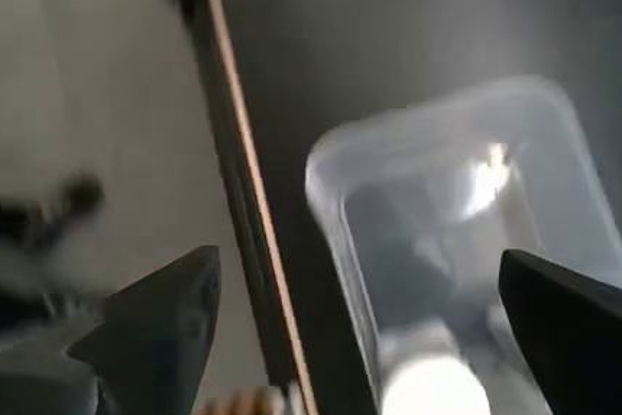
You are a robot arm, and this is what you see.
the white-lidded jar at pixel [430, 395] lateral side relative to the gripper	right
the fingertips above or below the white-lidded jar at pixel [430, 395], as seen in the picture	above
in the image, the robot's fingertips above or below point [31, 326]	above
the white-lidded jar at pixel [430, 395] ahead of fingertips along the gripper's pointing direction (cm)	7.0
